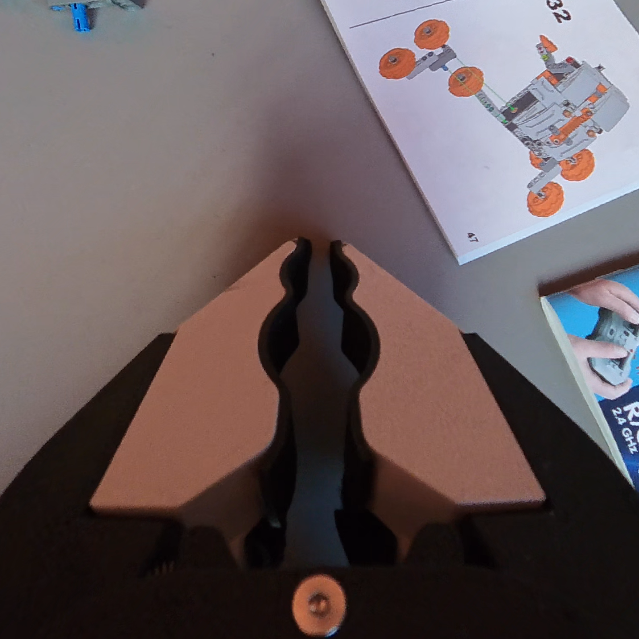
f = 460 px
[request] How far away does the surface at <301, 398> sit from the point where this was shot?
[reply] It's about 144 mm away.
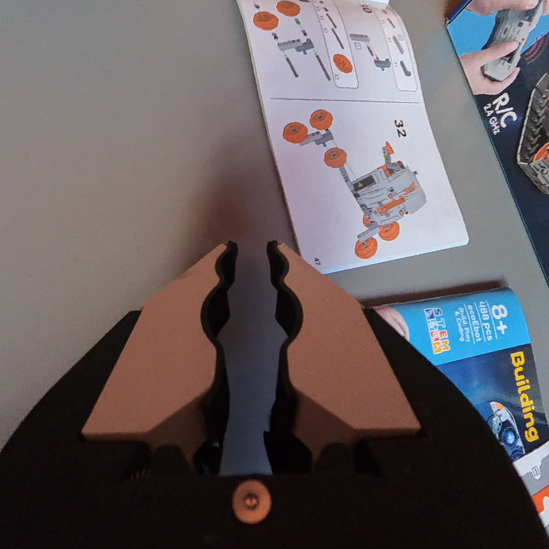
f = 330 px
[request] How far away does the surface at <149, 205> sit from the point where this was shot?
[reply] It's about 149 mm away.
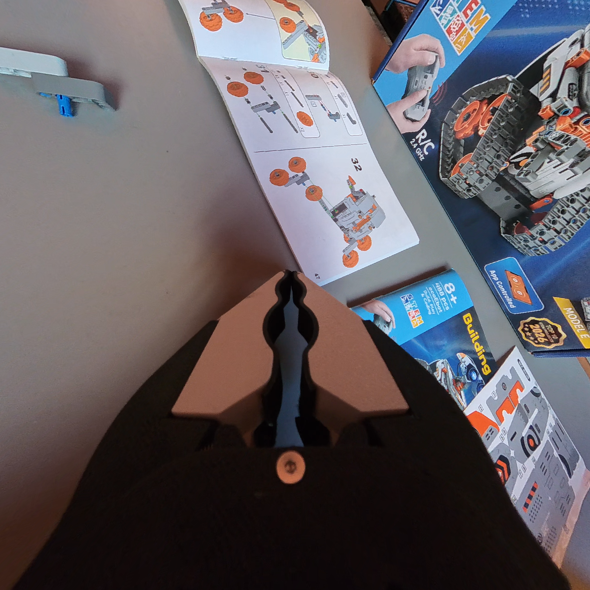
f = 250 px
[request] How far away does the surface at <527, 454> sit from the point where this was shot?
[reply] It's about 196 mm away.
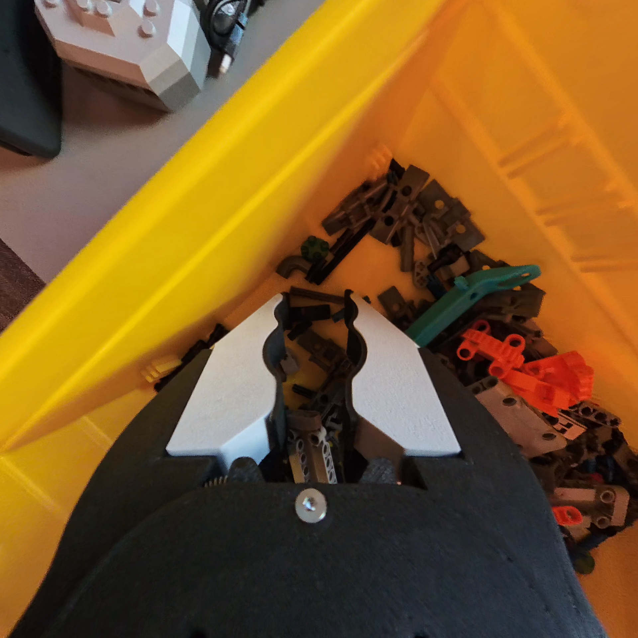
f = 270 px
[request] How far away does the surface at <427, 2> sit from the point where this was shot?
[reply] It's about 62 mm away.
